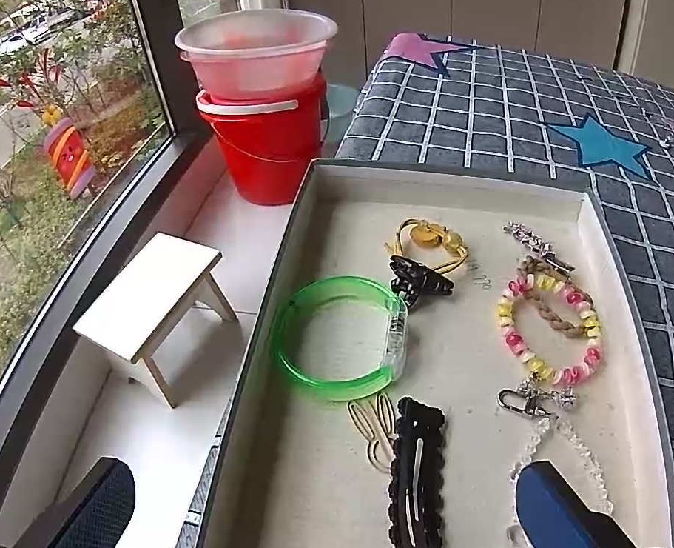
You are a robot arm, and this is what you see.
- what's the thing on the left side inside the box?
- It's a translucent green ring that looks like a bracelet.
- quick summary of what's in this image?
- A shallow box of hair clips, bracelets and other small accessories sits by a window, with a small stool, a red bucket and a checked cloth with star shapes around it.
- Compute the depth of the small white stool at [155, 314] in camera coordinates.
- 0.774 m
